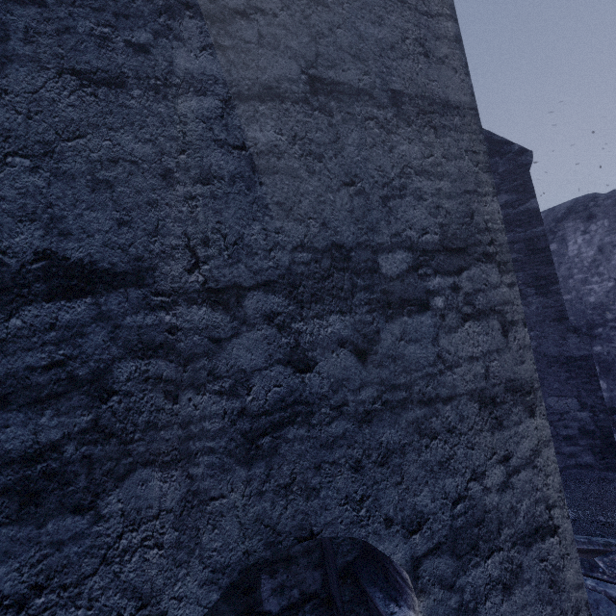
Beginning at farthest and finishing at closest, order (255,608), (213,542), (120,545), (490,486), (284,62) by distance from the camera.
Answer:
(255,608) > (490,486) > (284,62) > (213,542) > (120,545)

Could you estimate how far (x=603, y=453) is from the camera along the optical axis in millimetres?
4285

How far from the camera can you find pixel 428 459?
159cm

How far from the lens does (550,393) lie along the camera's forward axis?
177 inches

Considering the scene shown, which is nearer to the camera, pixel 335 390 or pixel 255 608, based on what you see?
pixel 335 390

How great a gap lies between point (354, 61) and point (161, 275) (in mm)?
1612

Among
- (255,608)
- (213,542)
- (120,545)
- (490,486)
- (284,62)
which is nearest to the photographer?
(120,545)

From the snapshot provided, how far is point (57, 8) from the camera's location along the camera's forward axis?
124cm

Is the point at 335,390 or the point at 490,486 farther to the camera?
the point at 490,486

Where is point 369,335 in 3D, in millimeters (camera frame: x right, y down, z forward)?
(310, 139, 1562)

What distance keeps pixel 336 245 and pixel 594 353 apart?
7461 mm

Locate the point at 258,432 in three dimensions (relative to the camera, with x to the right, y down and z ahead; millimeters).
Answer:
(-211, 532, 1313)

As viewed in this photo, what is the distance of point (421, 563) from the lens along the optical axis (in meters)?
1.51

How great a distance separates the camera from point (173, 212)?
1.30 metres

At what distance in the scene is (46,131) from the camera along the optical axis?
46.4 inches

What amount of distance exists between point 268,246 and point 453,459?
148 centimetres

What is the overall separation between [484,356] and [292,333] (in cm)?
119

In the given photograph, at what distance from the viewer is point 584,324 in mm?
6332

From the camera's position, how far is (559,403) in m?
4.45

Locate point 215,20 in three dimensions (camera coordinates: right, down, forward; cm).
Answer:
(-45, -138, 148)

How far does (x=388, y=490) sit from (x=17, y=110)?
2.22m

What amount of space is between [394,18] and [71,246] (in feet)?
7.32
